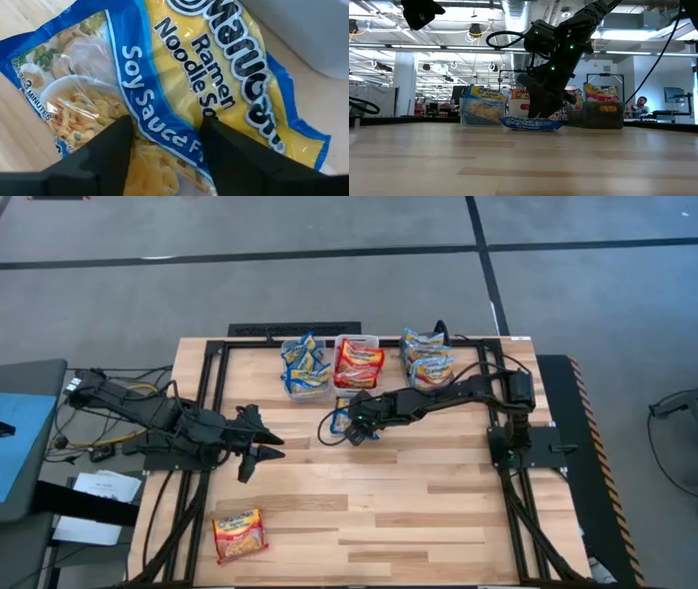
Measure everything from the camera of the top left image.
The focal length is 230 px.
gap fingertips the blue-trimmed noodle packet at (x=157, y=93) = 2.7 cm.
